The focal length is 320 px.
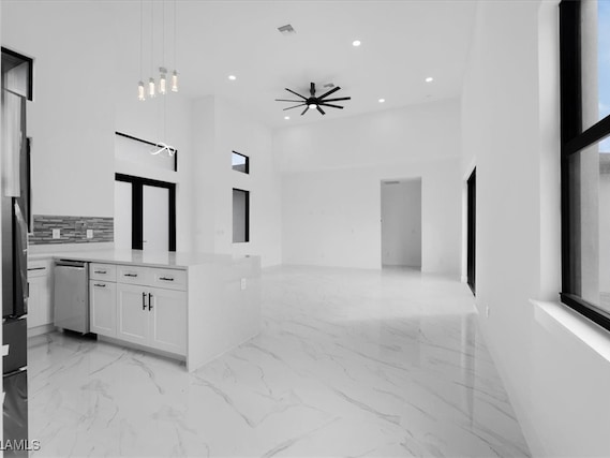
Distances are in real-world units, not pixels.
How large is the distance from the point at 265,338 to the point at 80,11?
15.1ft

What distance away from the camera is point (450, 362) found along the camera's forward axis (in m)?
2.64

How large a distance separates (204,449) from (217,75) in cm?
602

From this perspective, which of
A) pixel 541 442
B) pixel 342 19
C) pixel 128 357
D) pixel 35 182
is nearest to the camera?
pixel 541 442

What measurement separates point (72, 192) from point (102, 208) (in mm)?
431

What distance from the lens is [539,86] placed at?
1.47 m

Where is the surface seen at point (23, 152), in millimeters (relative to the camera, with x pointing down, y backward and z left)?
(-316, -1329, 1169)

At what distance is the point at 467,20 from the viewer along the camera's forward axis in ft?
14.3

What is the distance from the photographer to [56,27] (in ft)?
12.5

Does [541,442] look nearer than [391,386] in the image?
Yes

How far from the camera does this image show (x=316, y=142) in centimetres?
864

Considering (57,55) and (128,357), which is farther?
(57,55)

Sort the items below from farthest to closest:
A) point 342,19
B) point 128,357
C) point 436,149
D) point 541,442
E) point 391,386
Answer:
point 436,149, point 342,19, point 128,357, point 391,386, point 541,442

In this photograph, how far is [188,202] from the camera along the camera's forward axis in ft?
22.7

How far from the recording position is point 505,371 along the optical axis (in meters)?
2.22

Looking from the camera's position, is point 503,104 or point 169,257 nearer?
point 503,104

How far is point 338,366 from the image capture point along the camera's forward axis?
2.58m

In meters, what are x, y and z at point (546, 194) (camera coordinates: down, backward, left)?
(-0.16, -1.48, -1.13)

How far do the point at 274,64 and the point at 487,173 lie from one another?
13.8 ft

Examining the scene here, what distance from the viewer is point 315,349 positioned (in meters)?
2.94

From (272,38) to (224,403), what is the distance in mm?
4861

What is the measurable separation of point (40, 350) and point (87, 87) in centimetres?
320

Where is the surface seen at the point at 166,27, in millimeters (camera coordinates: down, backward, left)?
(-2855, -4512, 1957)
